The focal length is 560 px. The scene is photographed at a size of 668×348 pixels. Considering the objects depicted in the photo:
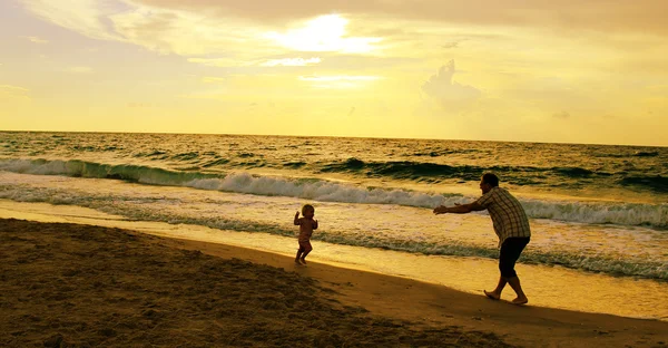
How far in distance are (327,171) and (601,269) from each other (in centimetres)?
2222

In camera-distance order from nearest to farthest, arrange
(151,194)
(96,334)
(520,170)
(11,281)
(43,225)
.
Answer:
1. (96,334)
2. (11,281)
3. (43,225)
4. (151,194)
5. (520,170)

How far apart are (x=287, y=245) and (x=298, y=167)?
21.5m

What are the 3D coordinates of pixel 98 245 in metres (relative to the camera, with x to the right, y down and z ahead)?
(-3.48, 1.06, 8.20)

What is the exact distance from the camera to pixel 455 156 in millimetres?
42594

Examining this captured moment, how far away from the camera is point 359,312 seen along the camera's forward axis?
5980 millimetres

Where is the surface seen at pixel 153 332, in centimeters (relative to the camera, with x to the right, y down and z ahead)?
(-154, 135, 474)

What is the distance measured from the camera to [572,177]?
2703 cm

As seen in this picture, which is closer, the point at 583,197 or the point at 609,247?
the point at 609,247

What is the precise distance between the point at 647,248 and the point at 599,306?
4.73m

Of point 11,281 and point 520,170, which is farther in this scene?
point 520,170

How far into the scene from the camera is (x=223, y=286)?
6.39 m

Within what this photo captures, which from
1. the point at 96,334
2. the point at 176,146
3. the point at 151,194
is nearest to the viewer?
the point at 96,334

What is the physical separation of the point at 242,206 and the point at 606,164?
27219 mm

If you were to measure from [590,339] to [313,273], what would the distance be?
148 inches

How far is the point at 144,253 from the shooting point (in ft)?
25.8

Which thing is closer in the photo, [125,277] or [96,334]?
[96,334]

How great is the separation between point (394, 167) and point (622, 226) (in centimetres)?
1795

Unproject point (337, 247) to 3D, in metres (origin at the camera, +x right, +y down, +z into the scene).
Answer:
(0.08, 1.42, 10.79)

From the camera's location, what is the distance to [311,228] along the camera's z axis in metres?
8.98

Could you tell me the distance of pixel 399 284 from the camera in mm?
7707

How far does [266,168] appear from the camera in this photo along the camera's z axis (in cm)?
3164

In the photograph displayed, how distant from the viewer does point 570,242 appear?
448 inches
